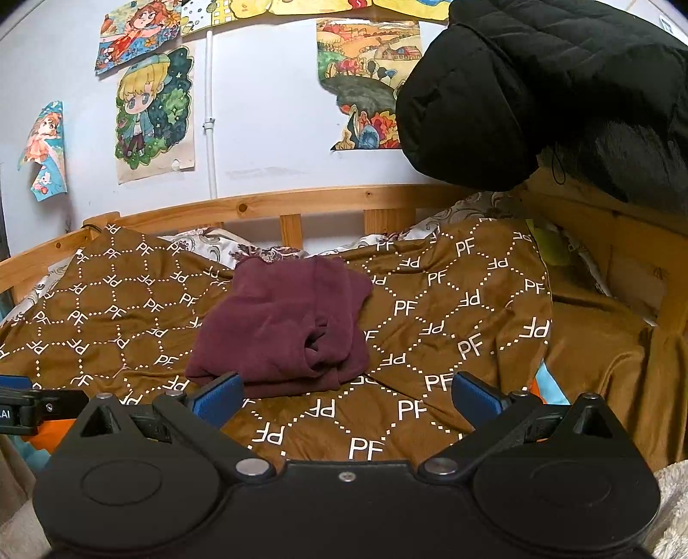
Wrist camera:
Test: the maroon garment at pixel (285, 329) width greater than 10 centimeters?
Yes.
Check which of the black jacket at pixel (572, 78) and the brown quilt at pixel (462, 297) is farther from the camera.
The brown quilt.
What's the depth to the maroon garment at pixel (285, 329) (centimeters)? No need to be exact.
36 centimeters.
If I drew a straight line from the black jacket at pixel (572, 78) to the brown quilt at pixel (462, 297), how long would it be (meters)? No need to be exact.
0.34 meters.
